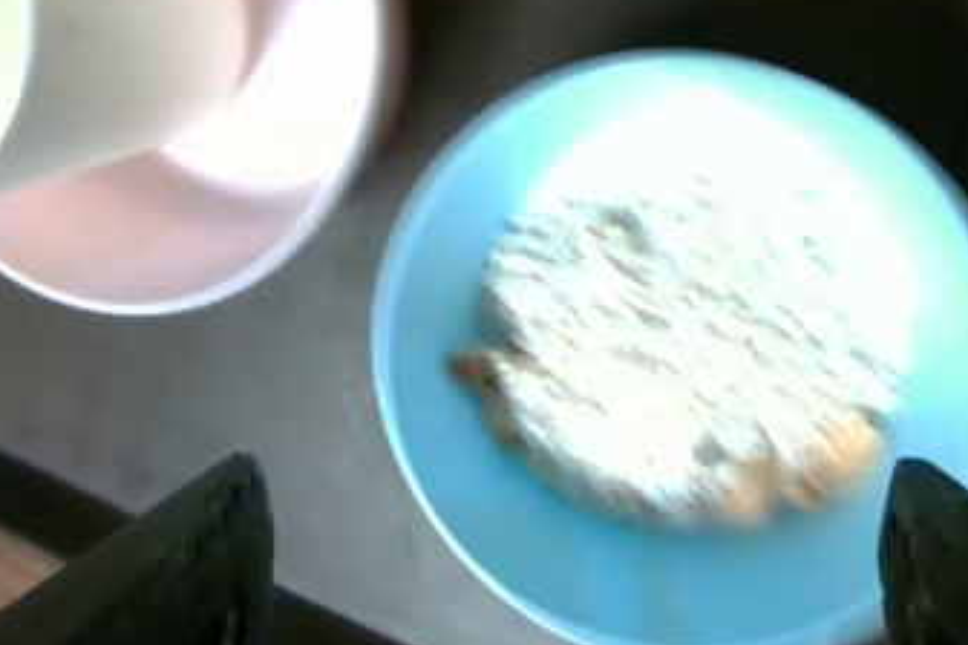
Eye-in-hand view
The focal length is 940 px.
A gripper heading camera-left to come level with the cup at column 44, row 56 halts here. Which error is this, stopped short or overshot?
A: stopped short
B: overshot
A: stopped short

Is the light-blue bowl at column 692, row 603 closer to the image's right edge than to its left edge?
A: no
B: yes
B: yes

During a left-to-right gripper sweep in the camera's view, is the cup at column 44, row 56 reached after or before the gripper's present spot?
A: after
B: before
B: before

